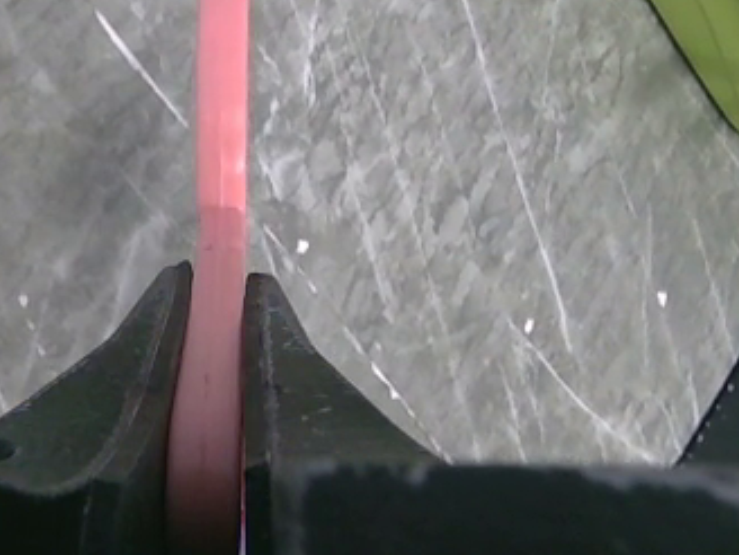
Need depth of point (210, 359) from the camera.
About 10.1 centimetres.
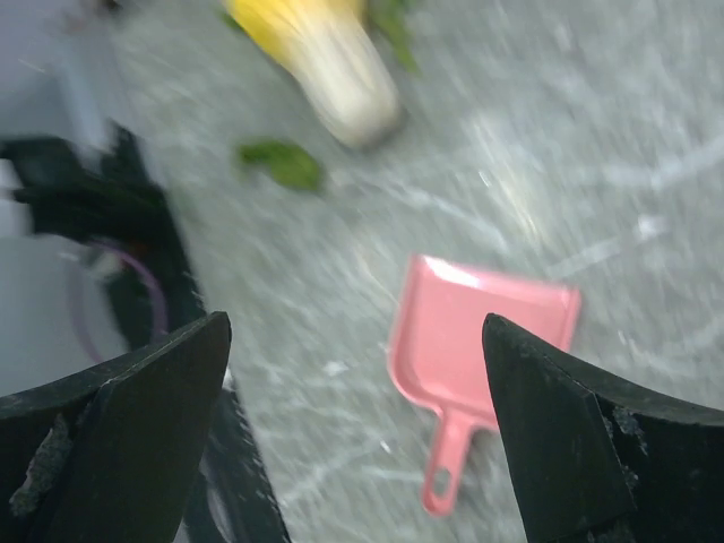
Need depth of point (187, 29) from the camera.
About 51.9 centimetres.
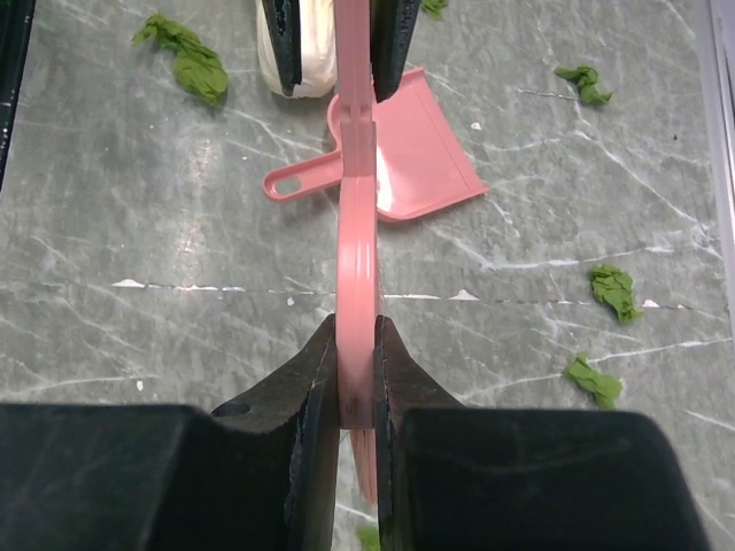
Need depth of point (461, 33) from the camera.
About 48.1 centimetres.
